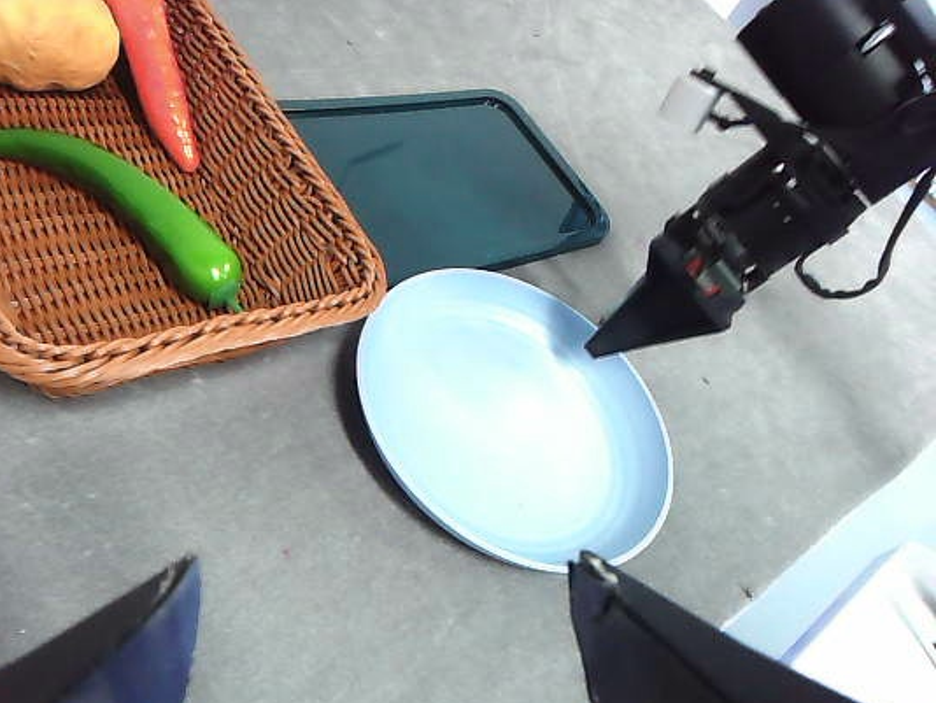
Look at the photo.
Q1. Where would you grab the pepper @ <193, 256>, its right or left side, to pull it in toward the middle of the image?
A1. right

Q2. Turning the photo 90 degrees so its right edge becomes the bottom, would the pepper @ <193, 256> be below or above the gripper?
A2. above

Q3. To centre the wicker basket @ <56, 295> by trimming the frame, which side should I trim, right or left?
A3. right

